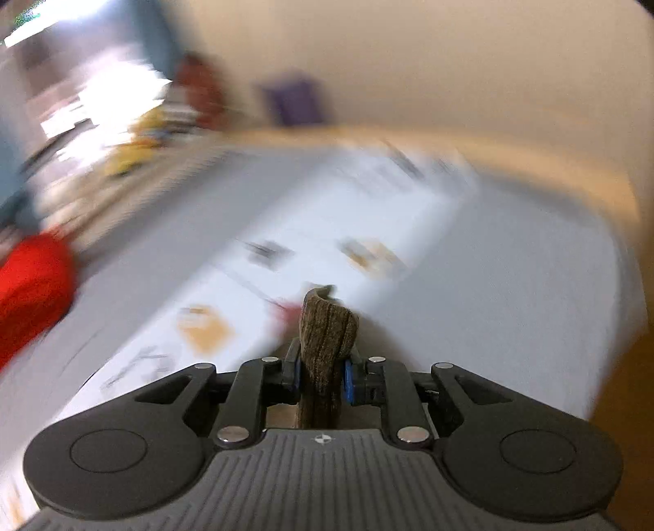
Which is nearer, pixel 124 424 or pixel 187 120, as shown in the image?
pixel 124 424

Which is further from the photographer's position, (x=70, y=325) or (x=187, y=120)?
(x=187, y=120)

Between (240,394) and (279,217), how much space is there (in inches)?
21.41

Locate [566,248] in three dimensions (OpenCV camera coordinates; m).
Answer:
(0.315, -0.033, 0.304)

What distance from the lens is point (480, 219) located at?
0.401m

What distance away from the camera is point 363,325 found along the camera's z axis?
335 millimetres

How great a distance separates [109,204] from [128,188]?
11.4 cm

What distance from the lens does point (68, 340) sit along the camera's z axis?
1.738 ft

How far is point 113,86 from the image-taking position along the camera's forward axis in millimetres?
1431

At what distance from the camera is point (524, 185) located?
16.46 inches

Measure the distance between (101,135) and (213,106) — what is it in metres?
1.126

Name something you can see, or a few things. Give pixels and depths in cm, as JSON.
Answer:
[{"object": "bed", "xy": [510, 261], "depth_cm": 32.5}]

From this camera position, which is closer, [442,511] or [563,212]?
[442,511]

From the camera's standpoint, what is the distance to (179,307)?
47.8 centimetres

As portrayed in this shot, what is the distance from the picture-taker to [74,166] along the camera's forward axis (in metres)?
1.490

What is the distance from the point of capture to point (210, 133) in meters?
1.244

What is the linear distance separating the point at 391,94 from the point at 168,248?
87.7cm

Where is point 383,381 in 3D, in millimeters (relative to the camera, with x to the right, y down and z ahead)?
(18, 33, 87)
